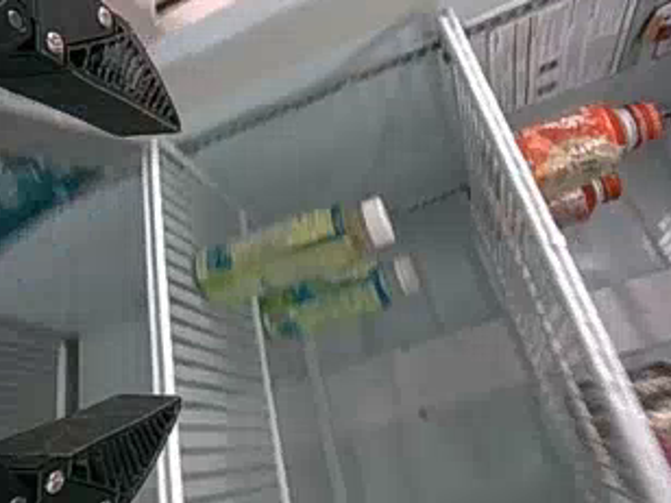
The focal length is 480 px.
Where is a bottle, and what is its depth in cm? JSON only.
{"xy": [310, 247], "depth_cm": 40.0}
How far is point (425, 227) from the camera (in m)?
0.70
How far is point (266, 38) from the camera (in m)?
0.38
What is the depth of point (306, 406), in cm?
64.6
